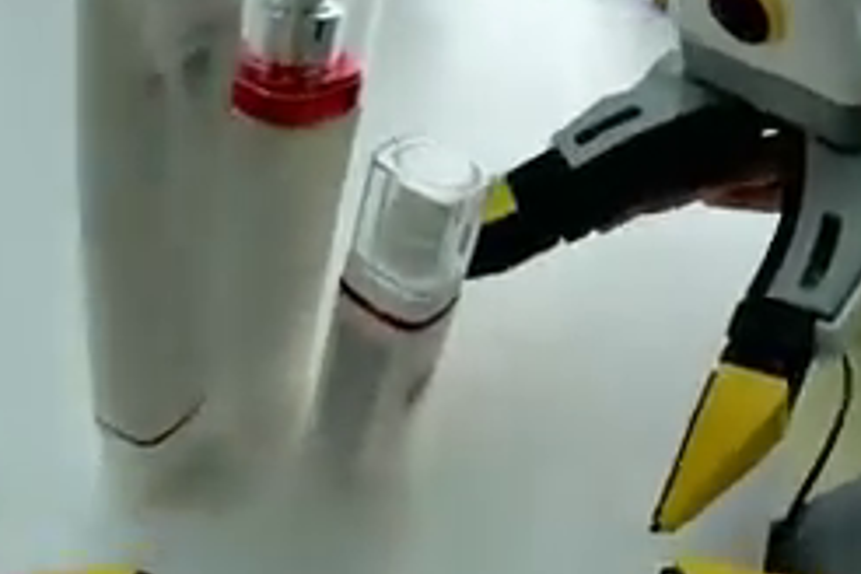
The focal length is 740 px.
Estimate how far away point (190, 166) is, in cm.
16.7
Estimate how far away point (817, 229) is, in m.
0.20
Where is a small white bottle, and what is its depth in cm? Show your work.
Pixel: (407, 250)
Edge pixels: (337, 294), (449, 322)
Apparent span = sqrt((449 - 337)^2 + (322 - 294)^2) = 115 px
Physical span ≈ 3.2 cm
Distance from the camera = focal length * physical span / apparent span = 740 * 3.2 / 115 = 20.6 cm
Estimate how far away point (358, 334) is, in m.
0.20
